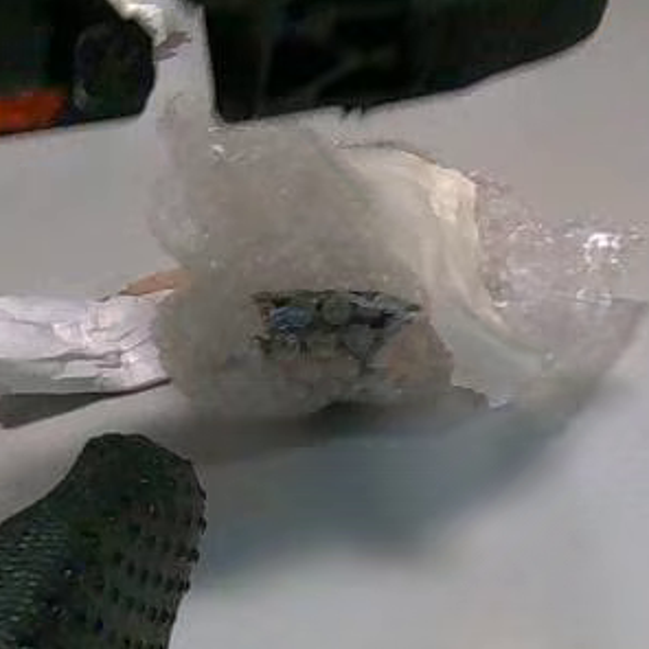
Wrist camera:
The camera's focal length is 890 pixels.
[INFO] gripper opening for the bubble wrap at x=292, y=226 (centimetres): 6
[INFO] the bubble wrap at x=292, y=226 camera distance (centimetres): 20
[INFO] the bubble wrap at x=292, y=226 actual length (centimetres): 12
